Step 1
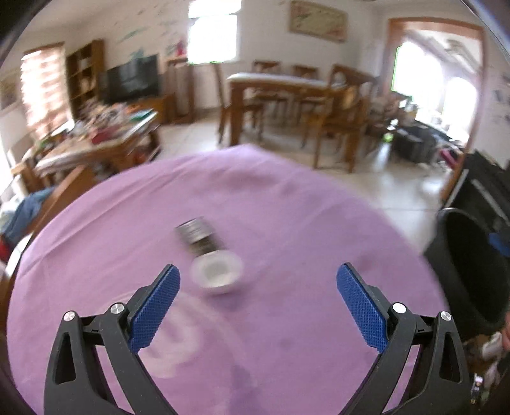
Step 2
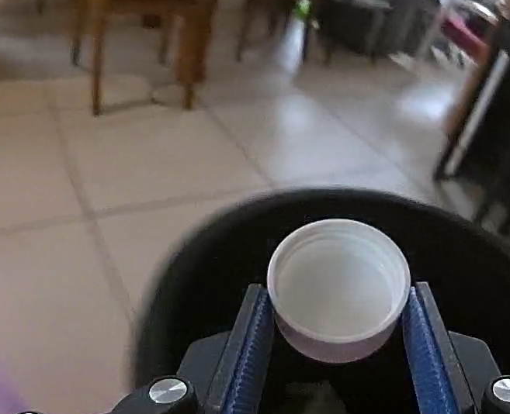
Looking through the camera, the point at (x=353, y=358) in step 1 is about 113 mm away.
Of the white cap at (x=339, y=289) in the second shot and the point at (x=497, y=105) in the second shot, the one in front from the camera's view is the white cap at (x=339, y=289) in the second shot.
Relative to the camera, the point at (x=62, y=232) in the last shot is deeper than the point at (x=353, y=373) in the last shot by 805 mm.
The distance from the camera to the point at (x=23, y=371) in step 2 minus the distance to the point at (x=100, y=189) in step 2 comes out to -491 mm.
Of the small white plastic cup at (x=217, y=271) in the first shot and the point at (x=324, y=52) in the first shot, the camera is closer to the small white plastic cup at (x=217, y=271) in the first shot.
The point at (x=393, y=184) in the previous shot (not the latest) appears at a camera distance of 1669 mm.
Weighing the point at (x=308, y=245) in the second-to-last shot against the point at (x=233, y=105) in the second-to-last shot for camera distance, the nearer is the point at (x=308, y=245) in the second-to-last shot.
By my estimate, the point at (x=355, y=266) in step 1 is 179 mm from the camera.
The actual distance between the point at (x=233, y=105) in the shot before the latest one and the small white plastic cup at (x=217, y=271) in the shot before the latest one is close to 1791 mm.
